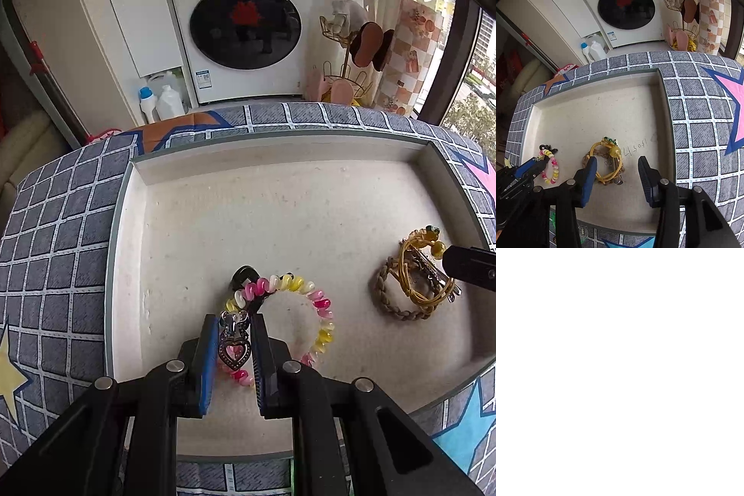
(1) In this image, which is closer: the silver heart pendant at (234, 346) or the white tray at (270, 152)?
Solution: the silver heart pendant
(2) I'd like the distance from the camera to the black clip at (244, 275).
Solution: 15.2 centimeters
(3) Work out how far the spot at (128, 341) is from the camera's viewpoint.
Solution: 12.9 centimeters
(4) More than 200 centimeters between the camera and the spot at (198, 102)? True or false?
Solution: false
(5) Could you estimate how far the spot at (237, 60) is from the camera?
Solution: 87.3 centimeters
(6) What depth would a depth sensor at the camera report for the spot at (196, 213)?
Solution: 18.0 centimeters
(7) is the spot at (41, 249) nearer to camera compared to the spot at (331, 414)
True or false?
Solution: false
